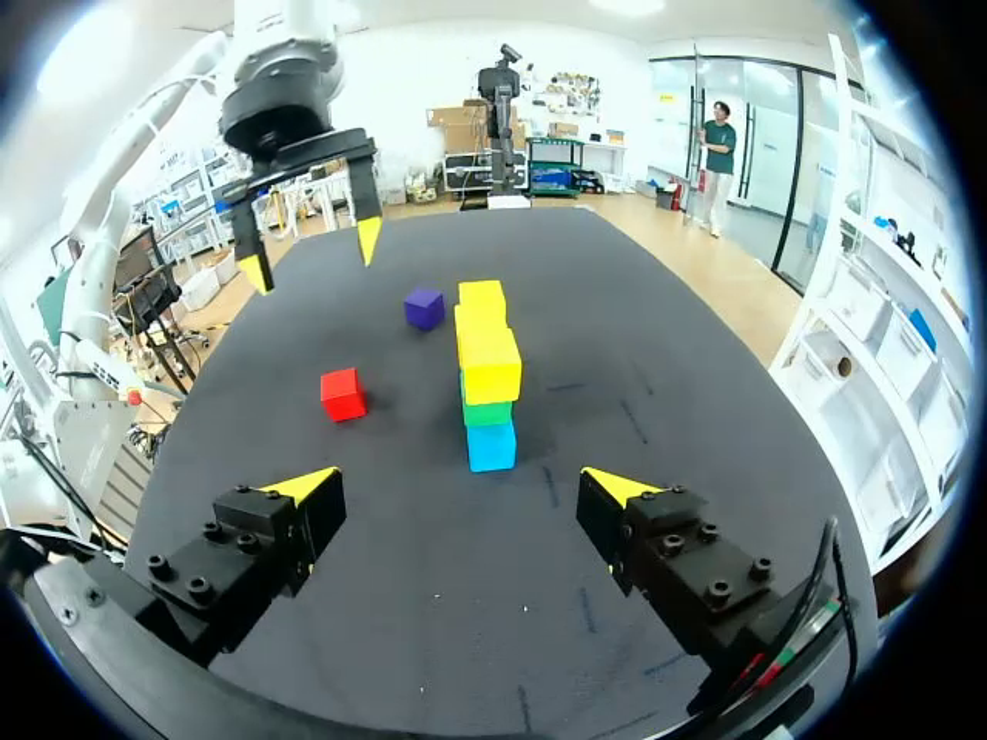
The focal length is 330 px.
Before I do anything, I need to know how wide the yellow cube at (488, 353) is. Tell me briefly.
roughly 1.2 in

Estimate the distance between the camera and the small purple cube at (423, 307). Tell me briefly.
Around 12.8 in.

Which object, the yellow cube at (488, 353) or the small red cube at (344, 401), has more distance to the camera? Tell me briefly.
the small red cube

